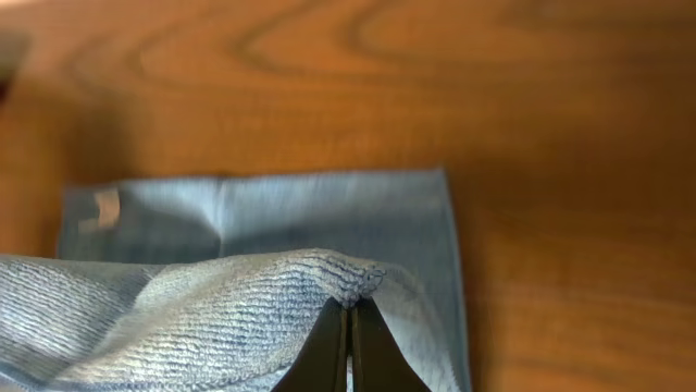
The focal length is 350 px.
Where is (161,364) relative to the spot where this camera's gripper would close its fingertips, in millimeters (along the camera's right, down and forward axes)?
(-77, 36, 52)

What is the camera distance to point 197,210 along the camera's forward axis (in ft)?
0.808

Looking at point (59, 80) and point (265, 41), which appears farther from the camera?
point (59, 80)

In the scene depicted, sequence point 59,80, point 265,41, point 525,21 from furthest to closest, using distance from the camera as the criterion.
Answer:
1. point 59,80
2. point 265,41
3. point 525,21

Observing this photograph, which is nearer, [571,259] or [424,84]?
[571,259]

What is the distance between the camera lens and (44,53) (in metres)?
0.362

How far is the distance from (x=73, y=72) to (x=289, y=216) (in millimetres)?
287

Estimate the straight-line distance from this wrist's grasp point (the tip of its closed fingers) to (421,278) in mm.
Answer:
102

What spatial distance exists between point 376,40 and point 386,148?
77mm

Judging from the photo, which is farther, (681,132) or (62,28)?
(62,28)

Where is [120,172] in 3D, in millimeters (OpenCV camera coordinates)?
(-183, -18, 285)

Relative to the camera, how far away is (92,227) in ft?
0.908

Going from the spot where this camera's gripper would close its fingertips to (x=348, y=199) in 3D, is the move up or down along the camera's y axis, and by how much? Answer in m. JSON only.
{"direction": "up", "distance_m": 0.032}

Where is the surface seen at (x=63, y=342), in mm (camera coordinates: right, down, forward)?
(-144, 76, 179)

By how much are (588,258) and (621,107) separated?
0.080m

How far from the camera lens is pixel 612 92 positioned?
18.1 cm

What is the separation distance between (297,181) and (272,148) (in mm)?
32

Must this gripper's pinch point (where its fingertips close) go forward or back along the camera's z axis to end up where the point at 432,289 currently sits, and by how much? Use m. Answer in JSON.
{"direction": "forward", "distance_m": 0.091}

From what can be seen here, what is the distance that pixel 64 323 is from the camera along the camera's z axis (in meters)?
0.181

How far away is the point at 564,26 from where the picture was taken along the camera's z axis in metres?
0.196

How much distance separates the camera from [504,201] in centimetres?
18.6

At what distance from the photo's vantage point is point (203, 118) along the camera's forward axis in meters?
0.268

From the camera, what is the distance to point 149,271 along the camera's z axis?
0.194 m

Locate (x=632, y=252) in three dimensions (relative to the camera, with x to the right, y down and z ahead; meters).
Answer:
(0.134, 0.027, 0.163)

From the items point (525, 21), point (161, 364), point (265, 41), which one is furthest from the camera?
point (265, 41)

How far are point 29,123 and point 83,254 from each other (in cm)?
16.9

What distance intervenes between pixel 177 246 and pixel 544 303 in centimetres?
22.4
